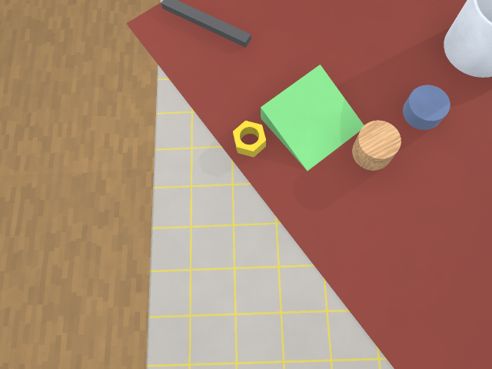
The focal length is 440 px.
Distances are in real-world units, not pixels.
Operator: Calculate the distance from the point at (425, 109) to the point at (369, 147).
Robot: 81 mm.
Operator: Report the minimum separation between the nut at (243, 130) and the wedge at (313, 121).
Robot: 9 mm.
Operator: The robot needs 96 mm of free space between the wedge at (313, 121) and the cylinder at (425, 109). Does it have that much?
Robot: No.
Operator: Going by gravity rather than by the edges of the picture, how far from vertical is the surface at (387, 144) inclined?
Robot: 90°.
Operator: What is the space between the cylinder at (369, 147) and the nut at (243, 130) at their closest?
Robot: 93 mm.
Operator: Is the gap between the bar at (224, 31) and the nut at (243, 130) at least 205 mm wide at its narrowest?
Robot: No.
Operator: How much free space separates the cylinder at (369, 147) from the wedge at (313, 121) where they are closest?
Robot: 6 mm.
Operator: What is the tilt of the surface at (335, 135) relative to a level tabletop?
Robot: 18°.
